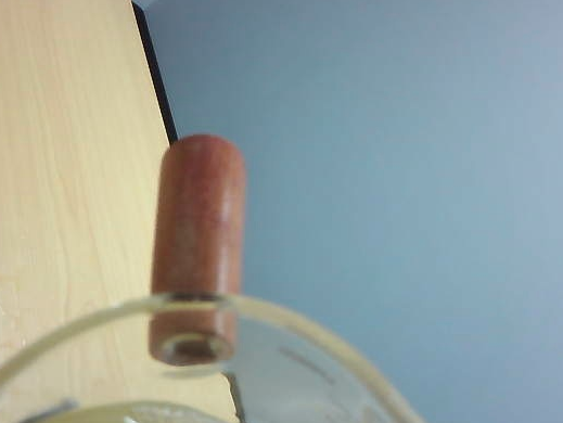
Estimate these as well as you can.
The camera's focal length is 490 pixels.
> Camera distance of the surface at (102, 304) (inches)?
Around 17.6 in.
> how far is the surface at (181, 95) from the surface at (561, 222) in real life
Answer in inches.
Around 61.3 in.
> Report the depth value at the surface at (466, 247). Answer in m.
Around 1.423 m.
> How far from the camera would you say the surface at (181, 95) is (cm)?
Around 218.3 cm.
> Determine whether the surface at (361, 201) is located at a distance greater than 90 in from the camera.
No.
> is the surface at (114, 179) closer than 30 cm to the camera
No.
